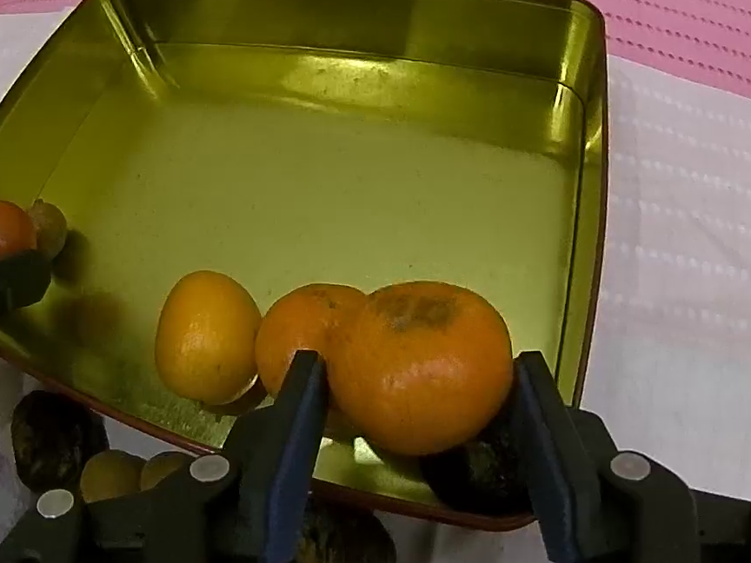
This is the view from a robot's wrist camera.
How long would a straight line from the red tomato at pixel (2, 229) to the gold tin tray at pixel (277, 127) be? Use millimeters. 121mm.
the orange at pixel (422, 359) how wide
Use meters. 0.036m.
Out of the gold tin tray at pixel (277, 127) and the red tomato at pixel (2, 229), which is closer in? The red tomato.
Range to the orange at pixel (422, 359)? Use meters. 0.098m.
